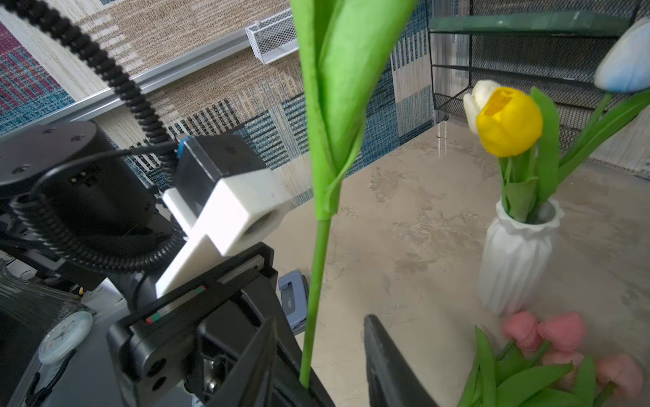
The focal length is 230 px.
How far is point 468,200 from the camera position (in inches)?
19.25

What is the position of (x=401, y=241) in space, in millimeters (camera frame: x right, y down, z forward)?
(166, 77, 472)

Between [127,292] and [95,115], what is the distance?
0.46m

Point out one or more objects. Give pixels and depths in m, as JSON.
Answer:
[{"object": "white vase", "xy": [517, 254], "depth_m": 0.245}]

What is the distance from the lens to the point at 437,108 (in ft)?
2.10

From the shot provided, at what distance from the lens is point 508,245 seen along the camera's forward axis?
0.808 ft

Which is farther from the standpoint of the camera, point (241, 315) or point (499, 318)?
point (499, 318)

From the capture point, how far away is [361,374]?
0.34 m

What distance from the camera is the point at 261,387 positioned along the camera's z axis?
7.4 centimetres

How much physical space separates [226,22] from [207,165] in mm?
502

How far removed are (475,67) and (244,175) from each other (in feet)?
2.28

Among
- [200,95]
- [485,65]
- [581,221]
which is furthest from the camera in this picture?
[485,65]

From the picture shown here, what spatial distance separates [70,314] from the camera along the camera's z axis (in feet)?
2.01

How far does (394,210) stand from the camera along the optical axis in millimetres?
537

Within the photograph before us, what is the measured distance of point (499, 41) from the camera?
1.697ft

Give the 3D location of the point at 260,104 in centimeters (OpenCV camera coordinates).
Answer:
(-15.0, -22.0, 55.9)

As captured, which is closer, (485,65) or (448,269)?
(448,269)

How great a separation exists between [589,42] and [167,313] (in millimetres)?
688
